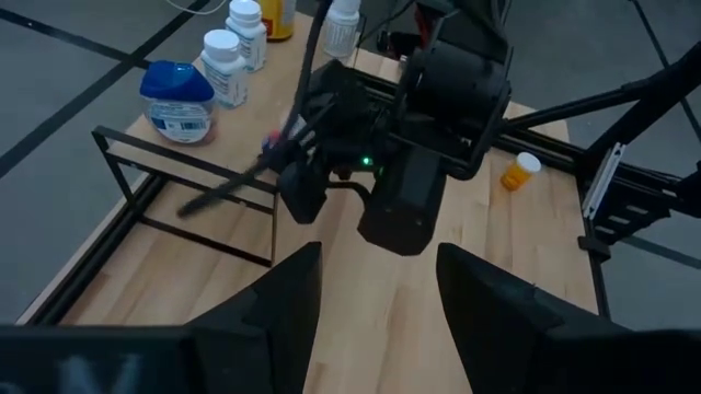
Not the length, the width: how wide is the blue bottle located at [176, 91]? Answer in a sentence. The real width of the blue bottle located at [176, 91] is roughly 6.7 cm.
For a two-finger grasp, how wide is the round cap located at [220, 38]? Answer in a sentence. To grasp the round cap located at [220, 38], the gripper must open about 3.7 cm.
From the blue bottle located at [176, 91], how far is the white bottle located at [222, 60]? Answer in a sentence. A string stretched from the blue bottle located at [176, 91] to the white bottle located at [222, 60] would measure 8.5 cm.
